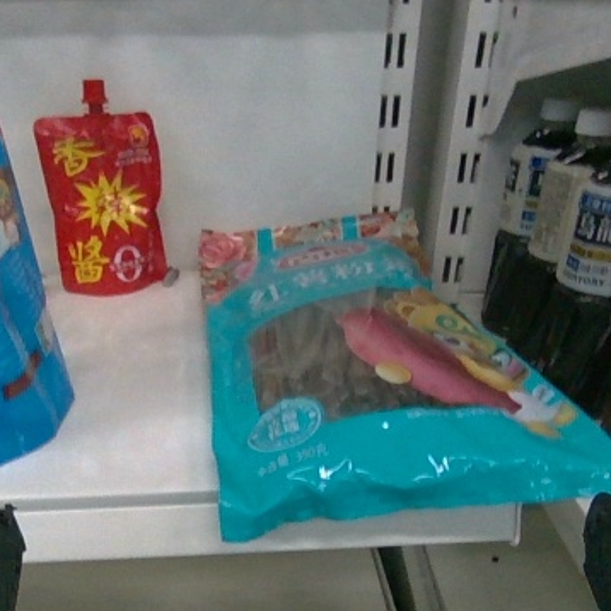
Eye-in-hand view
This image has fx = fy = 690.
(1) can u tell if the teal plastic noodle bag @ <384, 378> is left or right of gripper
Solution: To center on the teal plastic noodle bag @ <384, 378>, the arm must translate right.
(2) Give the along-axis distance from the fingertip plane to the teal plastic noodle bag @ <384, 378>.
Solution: The approach-axis offset between the TCP and the teal plastic noodle bag @ <384, 378> is 0.256 m.
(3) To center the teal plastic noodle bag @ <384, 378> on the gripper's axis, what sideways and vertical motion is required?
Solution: The sideways and vertical offset from the gripper's axis to the teal plastic noodle bag @ <384, 378> is 0.075 m to the right and 0.121 m down.
